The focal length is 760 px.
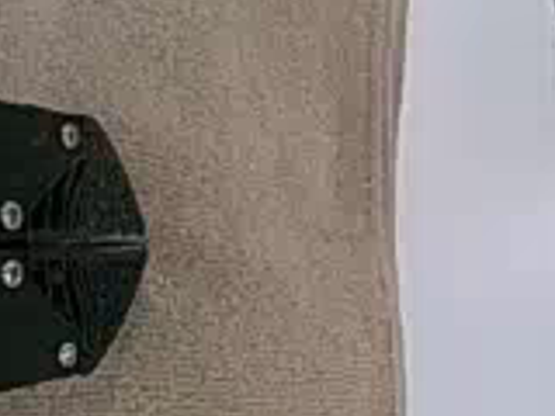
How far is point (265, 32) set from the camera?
28.6 centimetres

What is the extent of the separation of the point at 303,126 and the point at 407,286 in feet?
0.27

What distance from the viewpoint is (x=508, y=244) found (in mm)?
372

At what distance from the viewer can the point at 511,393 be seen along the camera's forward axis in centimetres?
33.6

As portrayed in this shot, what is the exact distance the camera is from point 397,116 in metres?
0.32

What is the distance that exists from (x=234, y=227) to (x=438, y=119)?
157 millimetres

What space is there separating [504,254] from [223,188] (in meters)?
0.18

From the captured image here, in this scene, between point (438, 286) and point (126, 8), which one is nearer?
point (126, 8)

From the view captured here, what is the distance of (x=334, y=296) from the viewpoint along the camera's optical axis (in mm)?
270

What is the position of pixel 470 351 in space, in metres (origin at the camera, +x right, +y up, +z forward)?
(0.087, -0.065, 0.328)

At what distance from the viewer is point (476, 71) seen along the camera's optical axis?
403mm

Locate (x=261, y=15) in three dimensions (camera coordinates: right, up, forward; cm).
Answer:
(-0.5, 7.1, 28.7)

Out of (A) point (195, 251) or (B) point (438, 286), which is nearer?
(A) point (195, 251)

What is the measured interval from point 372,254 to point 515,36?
0.22m

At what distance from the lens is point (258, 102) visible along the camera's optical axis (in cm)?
27.5

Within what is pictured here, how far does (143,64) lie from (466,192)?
0.592 feet

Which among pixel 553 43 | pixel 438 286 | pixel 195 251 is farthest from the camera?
pixel 553 43

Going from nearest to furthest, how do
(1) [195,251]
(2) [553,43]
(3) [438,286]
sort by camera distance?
(1) [195,251] < (3) [438,286] < (2) [553,43]

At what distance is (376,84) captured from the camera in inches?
12.30

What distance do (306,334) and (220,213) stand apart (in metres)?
0.05

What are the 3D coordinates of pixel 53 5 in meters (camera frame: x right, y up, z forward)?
(-0.064, 0.059, 0.236)

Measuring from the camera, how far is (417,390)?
300 millimetres
